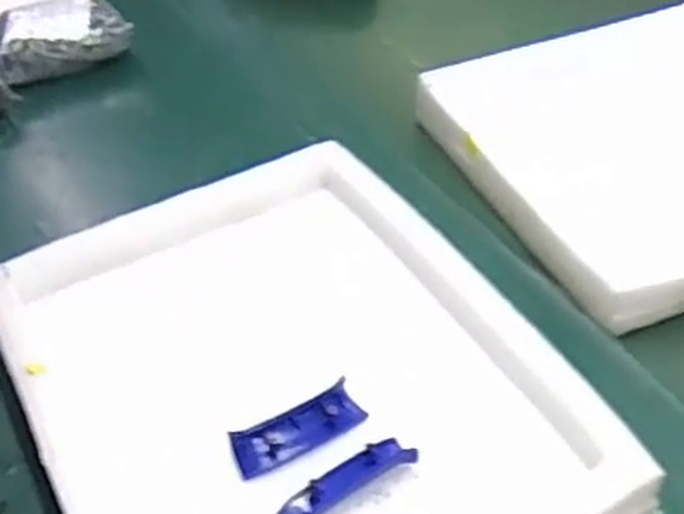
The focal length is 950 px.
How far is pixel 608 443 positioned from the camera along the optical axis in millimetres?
538

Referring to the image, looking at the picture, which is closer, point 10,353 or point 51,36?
point 10,353

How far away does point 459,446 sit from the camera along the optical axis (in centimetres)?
55.6

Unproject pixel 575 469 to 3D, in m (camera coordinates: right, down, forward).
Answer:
(0.129, 0.118, 0.533)

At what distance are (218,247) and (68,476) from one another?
237 millimetres

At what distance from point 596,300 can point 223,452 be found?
0.271 metres

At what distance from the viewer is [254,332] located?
2.114ft

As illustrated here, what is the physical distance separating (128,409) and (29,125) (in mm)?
393

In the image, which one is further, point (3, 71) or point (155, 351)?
point (3, 71)

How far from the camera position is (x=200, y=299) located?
2.178 feet

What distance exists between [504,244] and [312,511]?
28.3 centimetres

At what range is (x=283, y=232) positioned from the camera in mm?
718

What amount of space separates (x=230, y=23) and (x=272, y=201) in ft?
1.029

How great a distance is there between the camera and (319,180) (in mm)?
736

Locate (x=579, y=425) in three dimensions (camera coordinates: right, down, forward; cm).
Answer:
(13.5, 9.6, 55.1)

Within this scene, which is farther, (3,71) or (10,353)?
(3,71)

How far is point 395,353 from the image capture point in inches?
24.52

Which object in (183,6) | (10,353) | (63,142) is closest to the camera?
(10,353)

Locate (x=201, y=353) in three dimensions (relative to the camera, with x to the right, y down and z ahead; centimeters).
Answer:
(-9.2, 6.3, 62.4)

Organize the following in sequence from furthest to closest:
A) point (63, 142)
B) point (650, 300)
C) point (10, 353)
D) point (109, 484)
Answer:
1. point (63, 142)
2. point (650, 300)
3. point (10, 353)
4. point (109, 484)

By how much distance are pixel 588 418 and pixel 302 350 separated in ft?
0.616

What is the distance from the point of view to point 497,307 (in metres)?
0.611

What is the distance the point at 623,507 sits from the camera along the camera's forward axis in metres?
0.510
